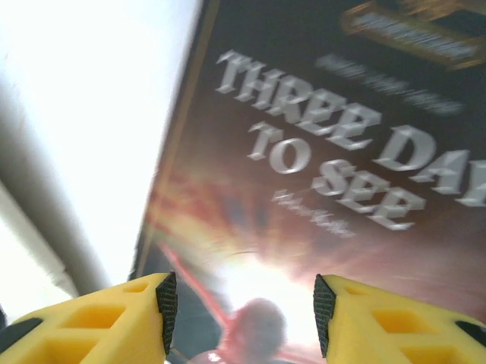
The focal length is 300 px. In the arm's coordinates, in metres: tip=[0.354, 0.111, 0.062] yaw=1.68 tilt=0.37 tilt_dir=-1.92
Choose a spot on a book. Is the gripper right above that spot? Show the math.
Book: pixel (324, 152)
Spot straight below the gripper: (273, 236)
Offset right in the image: about 0.018 m
Offset up in the image: about 0.038 m
Image right, in the arm's axes = (cos(yaw), sin(yaw)) = (cos(1.68), sin(1.68)) = (-0.109, 0.994)
Image up, in the arm's axes = (-sin(yaw), cos(yaw)) = (-0.994, -0.109)
Move = offset right * image right + offset up * image up = 0.018 * (-0.109, 0.994) + 0.038 * (-0.994, -0.109) = (-0.040, 0.014) m
New position = tip + move = (0.354, 0.111) + (-0.040, 0.014) = (0.314, 0.125) m
Distance to move = sqrt((-0.040)^2 + 0.014^2) = 0.042 m
Lined up (within 0.02 m)? 0.042 >= 0.02, so no
